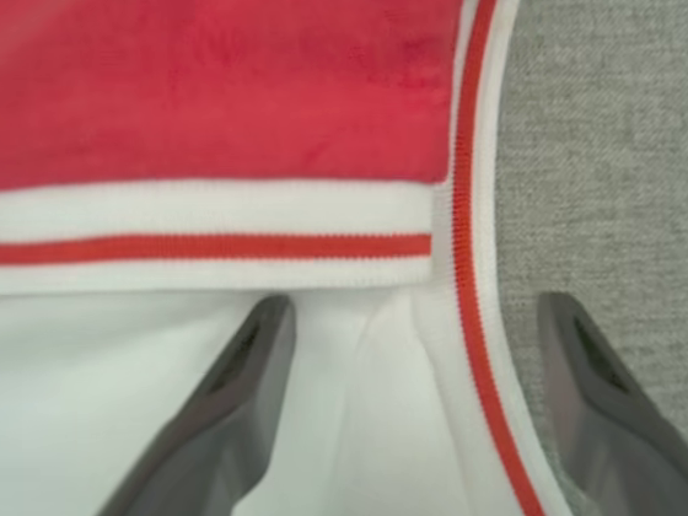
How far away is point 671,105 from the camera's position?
11.2 cm

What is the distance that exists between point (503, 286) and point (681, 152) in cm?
4.3

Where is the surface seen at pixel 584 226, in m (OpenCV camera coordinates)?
(0.045, -0.006, 0.110)

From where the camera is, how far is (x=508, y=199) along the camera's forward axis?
112 millimetres

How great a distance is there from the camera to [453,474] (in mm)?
108

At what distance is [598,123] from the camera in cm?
11.3

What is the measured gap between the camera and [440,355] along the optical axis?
11.0 cm

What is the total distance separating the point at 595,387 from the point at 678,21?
7.9 cm

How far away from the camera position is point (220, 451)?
3.05 inches

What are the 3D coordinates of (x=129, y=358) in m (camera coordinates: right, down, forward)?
(-0.038, 0.018, 0.113)

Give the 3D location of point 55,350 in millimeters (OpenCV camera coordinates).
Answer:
(-51, 17, 112)

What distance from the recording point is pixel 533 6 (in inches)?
4.64

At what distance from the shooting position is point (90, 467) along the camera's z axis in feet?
0.363

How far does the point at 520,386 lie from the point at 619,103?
5.7 centimetres

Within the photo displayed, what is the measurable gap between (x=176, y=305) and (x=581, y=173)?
0.258 feet

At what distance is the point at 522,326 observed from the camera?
10.9 centimetres

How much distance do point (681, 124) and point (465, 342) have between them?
0.194ft

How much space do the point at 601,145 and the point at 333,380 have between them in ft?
0.220
